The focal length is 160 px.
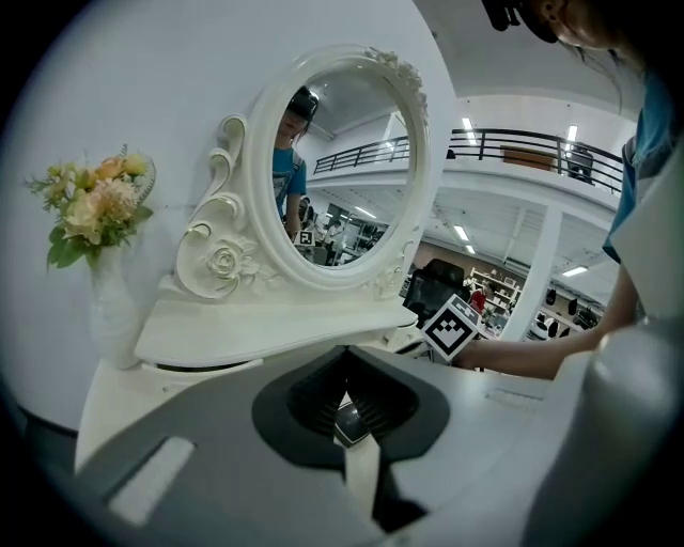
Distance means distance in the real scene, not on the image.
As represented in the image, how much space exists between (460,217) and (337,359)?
4511 mm

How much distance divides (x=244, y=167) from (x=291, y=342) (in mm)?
296

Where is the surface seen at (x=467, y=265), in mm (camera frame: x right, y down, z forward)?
(3719, -131, 4169)

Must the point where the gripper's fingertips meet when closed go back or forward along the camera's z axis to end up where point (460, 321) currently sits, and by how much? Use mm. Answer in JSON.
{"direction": "forward", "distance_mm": 87}

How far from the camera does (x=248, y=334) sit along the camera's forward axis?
23.0cm

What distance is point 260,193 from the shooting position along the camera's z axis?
233 millimetres

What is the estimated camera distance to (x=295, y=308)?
36.6 cm

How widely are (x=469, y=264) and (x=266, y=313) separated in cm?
550.2

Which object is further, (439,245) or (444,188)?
(439,245)

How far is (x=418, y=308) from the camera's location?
1299 mm

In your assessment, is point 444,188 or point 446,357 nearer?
point 446,357

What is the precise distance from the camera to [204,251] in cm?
21.4

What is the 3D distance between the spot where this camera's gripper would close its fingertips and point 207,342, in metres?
0.220

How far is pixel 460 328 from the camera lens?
0.639 feet

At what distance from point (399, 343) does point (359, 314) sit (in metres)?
0.189

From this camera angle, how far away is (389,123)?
318.2cm

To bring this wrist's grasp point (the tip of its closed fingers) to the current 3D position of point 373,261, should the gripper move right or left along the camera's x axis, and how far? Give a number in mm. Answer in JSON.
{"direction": "right", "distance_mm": 84}

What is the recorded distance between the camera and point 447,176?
213.7cm

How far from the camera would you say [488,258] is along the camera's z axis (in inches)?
151.30

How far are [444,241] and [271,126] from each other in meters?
5.121

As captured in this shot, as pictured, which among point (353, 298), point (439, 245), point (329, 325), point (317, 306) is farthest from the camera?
point (439, 245)

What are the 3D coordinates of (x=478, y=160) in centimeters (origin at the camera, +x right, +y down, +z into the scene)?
(199.8, -162.7, 170.6)

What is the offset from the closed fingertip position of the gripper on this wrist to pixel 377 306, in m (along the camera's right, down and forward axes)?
(0.112, 0.076, 0.448)

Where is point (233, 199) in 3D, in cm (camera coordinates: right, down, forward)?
(-17.6, -11.3, 21.6)

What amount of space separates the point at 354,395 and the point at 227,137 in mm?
354

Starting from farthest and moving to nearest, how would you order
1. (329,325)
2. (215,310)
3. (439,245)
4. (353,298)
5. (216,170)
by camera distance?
(439,245), (353,298), (329,325), (215,310), (216,170)
